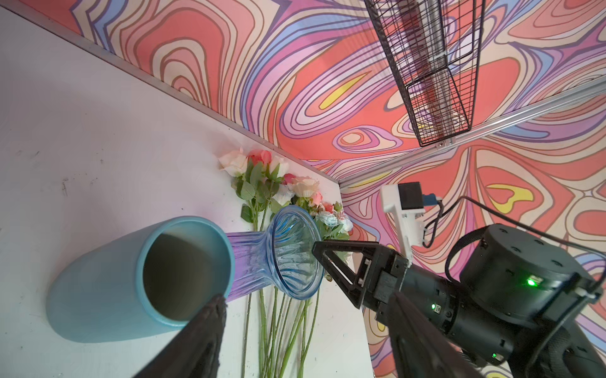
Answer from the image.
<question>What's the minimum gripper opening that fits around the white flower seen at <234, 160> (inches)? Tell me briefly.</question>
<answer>The white flower seen at <234, 160> measures 2.1 in across.</answer>
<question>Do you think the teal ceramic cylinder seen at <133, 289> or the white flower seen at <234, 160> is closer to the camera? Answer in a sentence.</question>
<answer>Weighing the teal ceramic cylinder seen at <133, 289> against the white flower seen at <234, 160> for camera distance, the nearer is the teal ceramic cylinder.</answer>
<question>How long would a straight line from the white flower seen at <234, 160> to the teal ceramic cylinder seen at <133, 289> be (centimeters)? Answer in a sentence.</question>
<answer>The white flower seen at <234, 160> and the teal ceramic cylinder seen at <133, 289> are 33.5 cm apart.</answer>
